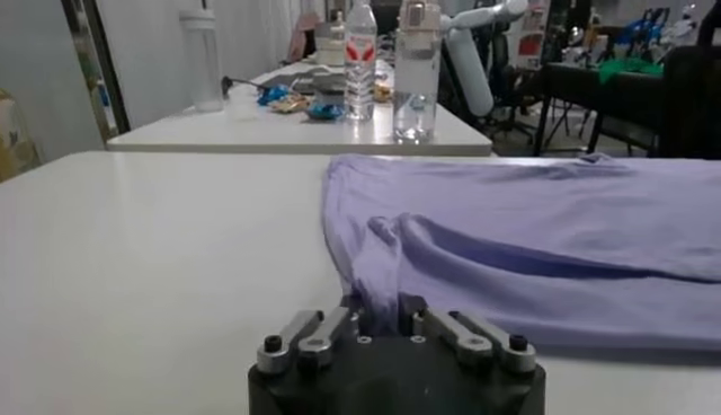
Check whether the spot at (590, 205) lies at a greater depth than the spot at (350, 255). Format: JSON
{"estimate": true}
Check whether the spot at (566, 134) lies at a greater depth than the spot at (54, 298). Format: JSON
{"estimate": true}
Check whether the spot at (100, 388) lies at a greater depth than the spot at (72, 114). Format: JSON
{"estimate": false}
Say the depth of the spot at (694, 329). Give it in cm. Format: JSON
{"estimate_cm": 20.6}
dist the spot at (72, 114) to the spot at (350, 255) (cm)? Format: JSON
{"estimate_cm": 68.9}
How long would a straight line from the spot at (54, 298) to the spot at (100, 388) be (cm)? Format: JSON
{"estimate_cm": 9.5}
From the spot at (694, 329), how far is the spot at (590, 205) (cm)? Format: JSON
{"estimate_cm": 17.5}
